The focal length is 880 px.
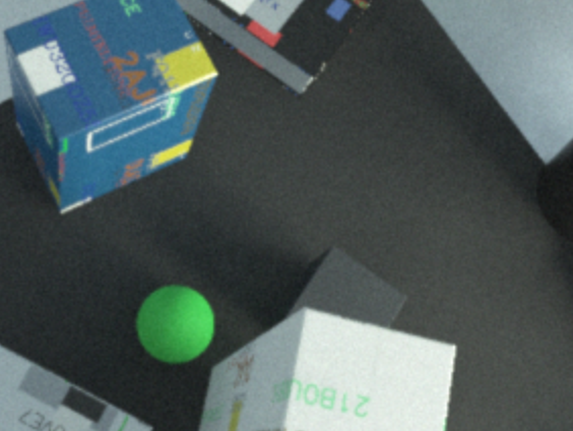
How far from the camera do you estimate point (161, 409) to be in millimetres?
496

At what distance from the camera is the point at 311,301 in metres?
0.482

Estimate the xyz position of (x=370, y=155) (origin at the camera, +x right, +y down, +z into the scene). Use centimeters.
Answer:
(5.3, -3.8, 57.0)

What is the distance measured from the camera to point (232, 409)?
1.333 ft

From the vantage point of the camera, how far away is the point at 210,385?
1.642ft

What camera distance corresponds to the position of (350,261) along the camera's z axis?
0.494m

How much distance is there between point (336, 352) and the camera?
1.026 feet

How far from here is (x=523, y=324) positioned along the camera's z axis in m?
0.563

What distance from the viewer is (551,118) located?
23.95 inches

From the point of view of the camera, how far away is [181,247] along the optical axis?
20.63 inches
